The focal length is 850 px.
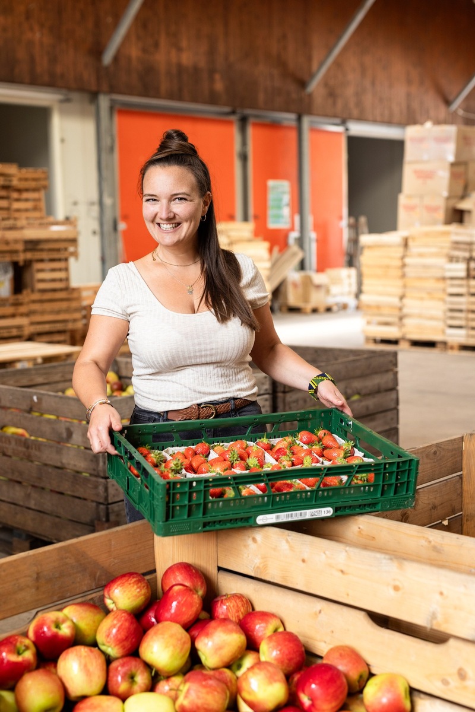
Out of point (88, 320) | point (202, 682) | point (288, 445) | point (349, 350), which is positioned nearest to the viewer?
point (202, 682)

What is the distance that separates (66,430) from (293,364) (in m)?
1.55

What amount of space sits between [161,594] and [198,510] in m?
0.33

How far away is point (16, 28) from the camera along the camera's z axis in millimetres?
11102

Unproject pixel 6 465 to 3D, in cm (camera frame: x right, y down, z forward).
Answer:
(-111, 53, 409)

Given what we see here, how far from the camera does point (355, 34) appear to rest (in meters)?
16.0

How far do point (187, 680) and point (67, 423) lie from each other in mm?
2299

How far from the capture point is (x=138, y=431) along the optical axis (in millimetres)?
2127

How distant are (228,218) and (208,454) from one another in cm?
1298

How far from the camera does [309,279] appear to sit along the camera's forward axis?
15.3 metres

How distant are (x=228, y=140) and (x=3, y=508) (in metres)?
11.3

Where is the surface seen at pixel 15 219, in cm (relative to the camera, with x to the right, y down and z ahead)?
(-207, -127, 791)

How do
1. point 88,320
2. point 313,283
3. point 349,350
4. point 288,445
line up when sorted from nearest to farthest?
1. point 288,445
2. point 349,350
3. point 88,320
4. point 313,283

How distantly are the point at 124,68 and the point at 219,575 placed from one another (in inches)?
456

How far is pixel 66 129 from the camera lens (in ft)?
39.6

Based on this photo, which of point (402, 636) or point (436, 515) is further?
point (436, 515)

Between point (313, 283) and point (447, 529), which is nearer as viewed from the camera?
point (447, 529)

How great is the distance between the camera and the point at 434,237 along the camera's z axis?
34.2 feet

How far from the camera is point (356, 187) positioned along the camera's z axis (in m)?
19.7

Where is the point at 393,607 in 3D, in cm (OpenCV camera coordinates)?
(30, 48, 162)

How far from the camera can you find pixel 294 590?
190 centimetres

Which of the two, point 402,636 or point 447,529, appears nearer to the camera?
point 402,636

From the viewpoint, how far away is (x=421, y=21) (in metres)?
17.4
